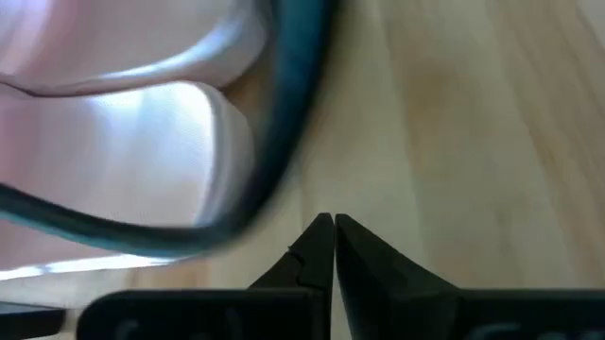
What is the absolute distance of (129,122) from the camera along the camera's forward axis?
0.518 ft

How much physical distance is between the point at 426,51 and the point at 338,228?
8.7 centimetres

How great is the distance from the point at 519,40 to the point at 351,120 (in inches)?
2.87

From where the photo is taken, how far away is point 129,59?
0.179 meters

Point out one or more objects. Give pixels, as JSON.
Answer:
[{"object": "dark cable", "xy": [285, 113]}]

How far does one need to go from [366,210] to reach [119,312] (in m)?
0.092

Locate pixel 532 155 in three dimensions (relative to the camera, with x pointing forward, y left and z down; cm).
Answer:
(10.6, -8.0, -0.6)

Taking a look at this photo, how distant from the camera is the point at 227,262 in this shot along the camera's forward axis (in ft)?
0.412

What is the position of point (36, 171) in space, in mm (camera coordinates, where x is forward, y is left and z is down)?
(159, 141, -1)

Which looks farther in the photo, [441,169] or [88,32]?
[88,32]

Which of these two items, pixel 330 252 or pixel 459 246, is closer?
pixel 330 252

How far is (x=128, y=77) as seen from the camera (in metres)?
0.175

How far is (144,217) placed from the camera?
5.51 inches

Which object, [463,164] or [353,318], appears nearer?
[353,318]

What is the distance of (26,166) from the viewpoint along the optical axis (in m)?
0.160

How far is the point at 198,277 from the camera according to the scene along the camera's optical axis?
5.02 inches

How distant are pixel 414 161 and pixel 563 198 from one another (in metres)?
0.048

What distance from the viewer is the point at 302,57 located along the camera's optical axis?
0.497 ft
